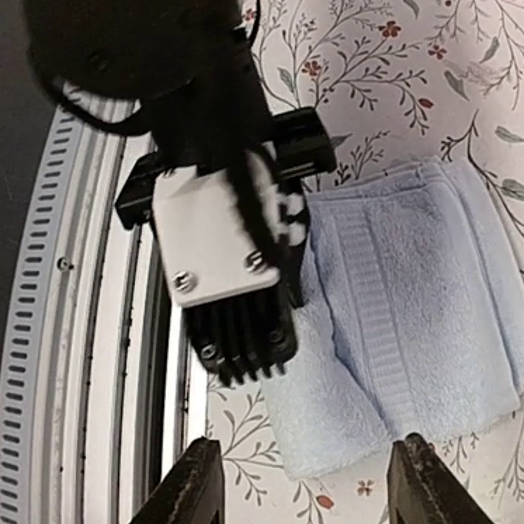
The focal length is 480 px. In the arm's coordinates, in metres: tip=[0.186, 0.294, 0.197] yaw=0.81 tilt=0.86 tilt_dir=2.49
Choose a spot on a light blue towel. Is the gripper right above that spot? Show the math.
Light blue towel: pixel (420, 340)
Spot straight below the gripper: (346, 427)
Gap right in the image ≈ 0.046 m
Gap up in the image ≈ 0.051 m
Image right, in the arm's axes = (cos(yaw), sin(yaw)) = (cos(0.81), sin(0.81)) = (0.689, 0.724)
Image up, in the arm's axes = (-sin(yaw), cos(yaw)) = (-0.724, 0.689)
Move = gap right × image right + gap up × image up = 0.046 × (0.689, 0.724) + 0.051 × (-0.724, 0.689) = (-0.005, 0.068) m
New position = tip + move = (0.186, 0.294) + (-0.005, 0.068) = (0.181, 0.362) m
Length of the move = √((-0.005)² + 0.068²) = 0.068 m
Lined up (within 0.02 m)? 0.068 ≥ 0.02, so no
